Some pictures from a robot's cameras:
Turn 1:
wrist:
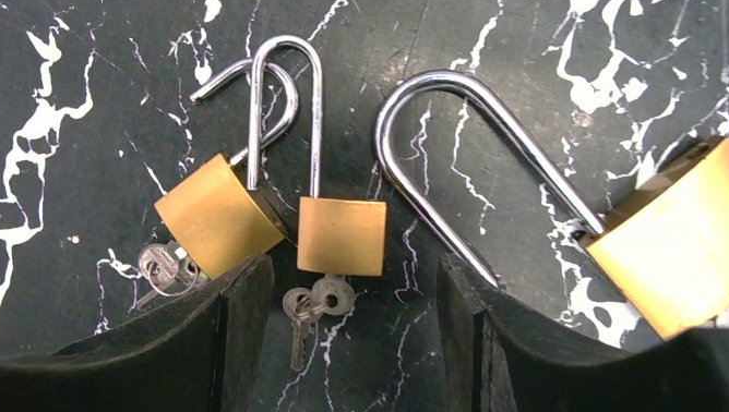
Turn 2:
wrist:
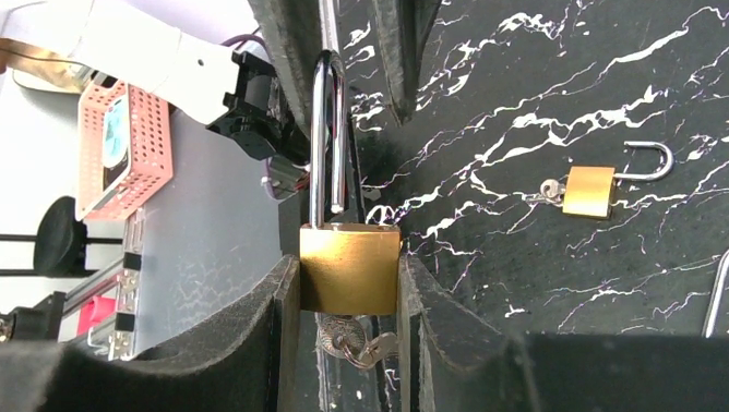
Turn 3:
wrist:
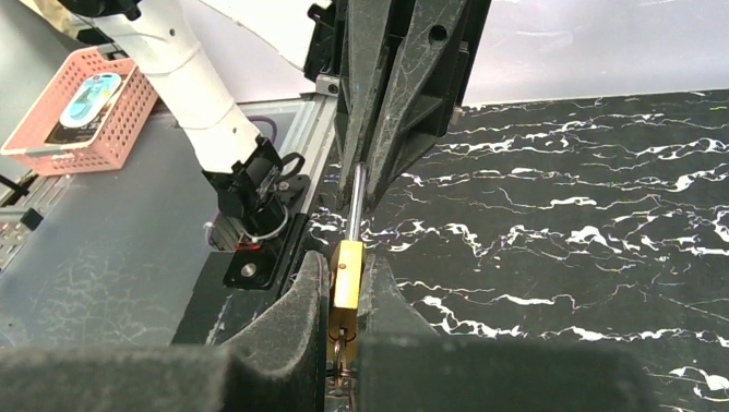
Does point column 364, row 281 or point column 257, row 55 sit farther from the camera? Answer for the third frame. Point column 257, row 55.
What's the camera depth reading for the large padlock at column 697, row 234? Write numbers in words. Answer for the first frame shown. Fifteen centimetres.
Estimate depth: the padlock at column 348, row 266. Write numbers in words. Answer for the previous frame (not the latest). Fourteen centimetres.
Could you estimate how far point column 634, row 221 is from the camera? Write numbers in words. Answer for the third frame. Fifty-three centimetres.
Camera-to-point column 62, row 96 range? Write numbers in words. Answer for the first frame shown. Seventeen centimetres.
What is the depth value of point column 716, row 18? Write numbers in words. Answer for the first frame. Fifteen centimetres.
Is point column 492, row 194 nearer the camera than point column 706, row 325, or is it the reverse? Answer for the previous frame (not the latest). Point column 706, row 325.
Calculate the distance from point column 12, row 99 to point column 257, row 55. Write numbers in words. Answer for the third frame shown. One hundred ninety-six centimetres.
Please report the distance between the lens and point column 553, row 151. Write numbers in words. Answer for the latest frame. Sixty-three centimetres.
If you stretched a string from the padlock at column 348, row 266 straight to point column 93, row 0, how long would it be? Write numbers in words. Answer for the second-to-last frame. Thirty-seven centimetres.
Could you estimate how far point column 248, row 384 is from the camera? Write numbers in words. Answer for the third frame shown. Four centimetres.
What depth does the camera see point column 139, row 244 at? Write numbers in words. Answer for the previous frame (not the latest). Eighty-six centimetres.
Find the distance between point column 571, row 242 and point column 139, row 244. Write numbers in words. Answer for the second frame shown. Seventy-six centimetres.
